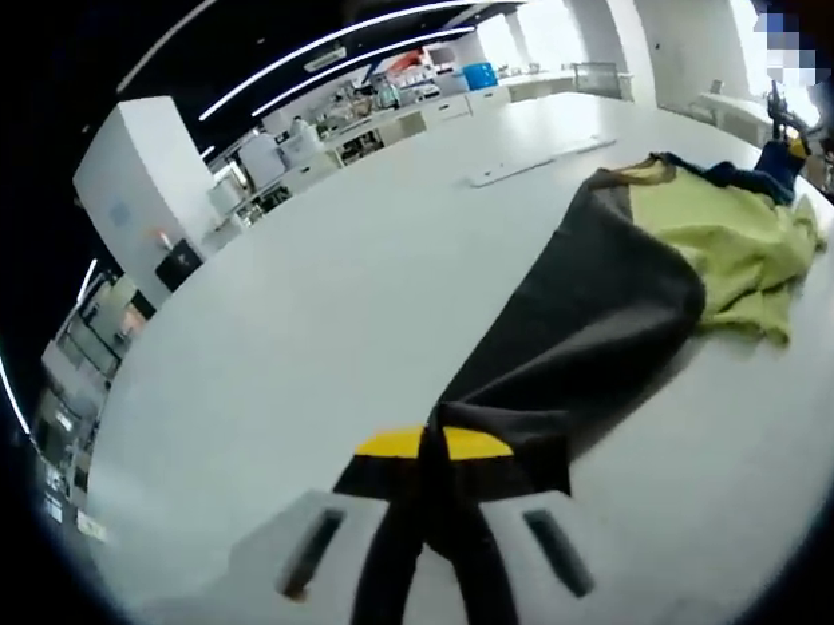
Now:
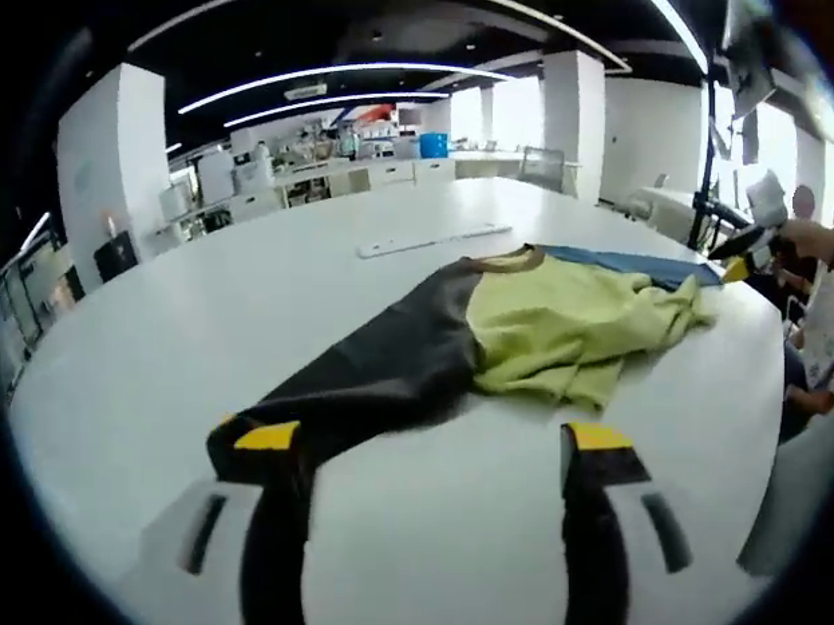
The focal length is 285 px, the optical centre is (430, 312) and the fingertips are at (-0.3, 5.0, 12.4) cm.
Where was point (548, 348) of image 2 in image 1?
[730, 273]
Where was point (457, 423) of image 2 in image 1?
[689, 372]
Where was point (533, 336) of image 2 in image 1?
[714, 259]
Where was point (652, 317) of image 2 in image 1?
[798, 238]
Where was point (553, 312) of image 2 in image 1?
[729, 230]
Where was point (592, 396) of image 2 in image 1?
[781, 327]
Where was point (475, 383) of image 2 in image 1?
[701, 315]
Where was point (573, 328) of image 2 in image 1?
[755, 249]
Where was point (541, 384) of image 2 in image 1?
[748, 316]
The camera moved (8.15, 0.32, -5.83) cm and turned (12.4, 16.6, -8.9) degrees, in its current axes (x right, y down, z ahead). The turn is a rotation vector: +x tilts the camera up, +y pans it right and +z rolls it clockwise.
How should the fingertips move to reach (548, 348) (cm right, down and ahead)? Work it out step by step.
Match in image 1: (730, 273)
Lens distortion: too large to triangulate
Estimated depth ≈ 23.7 cm
Right of the camera ≈ 10.5 cm
Down from the camera ≈ 3.2 cm
From the fingertips = (right, down, depth) - fingertips = (10.5, 3.2, 23.7) - (-0.3, 5.0, 12.4) = (10.8, -1.8, 11.3) cm
Between the fingers? no
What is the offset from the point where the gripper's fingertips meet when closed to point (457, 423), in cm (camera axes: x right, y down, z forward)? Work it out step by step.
Match in image 1: (689, 372)
Lens distortion: too large to triangulate
Estimated depth ≈ 18.9 cm
Right of the camera ≈ 1.9 cm
Down from the camera ≈ 7.8 cm
From the fingertips = (right, down, depth) - fingertips = (1.9, 7.8, 18.9) - (-0.3, 5.0, 12.4) = (2.2, 2.8, 6.5) cm
Between the fingers? no
